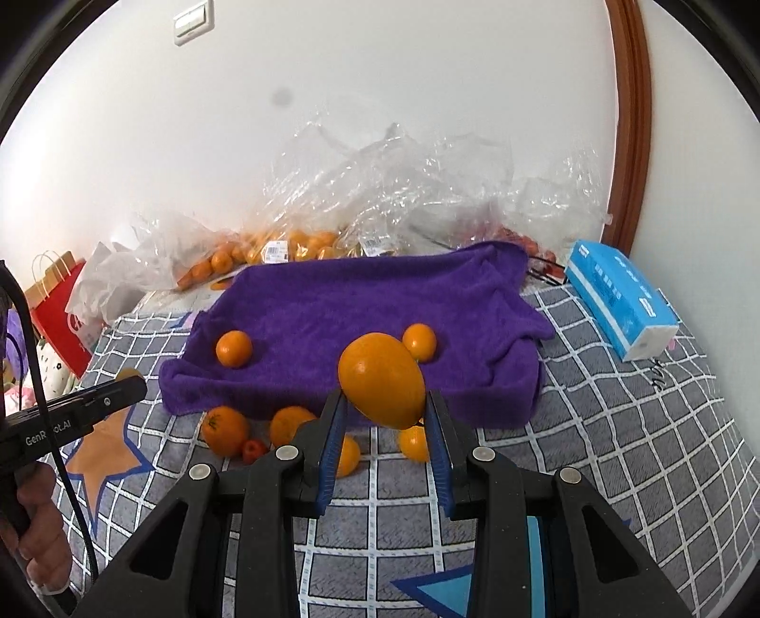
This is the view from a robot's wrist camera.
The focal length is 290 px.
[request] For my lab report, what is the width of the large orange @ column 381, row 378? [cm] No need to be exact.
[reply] 3 cm.
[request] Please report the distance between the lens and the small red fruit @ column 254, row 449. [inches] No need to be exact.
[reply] 8 in.
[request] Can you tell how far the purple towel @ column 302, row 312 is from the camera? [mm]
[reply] 343 mm.
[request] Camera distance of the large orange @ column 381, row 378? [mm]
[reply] 104 mm.
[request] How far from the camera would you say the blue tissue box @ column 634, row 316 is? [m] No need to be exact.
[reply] 0.21 m.
